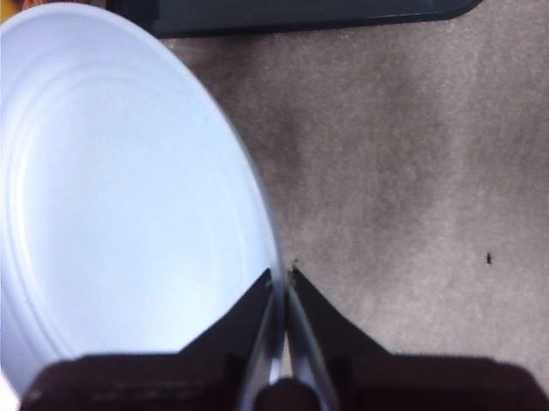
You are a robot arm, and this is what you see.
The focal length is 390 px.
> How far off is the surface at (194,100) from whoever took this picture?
13.7 cm
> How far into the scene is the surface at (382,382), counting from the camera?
5.3 cm
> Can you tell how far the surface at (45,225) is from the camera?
19.0 cm
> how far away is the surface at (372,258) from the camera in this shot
22.0 cm
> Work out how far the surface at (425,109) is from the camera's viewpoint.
20.8 cm
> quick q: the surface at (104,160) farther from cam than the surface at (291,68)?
nope
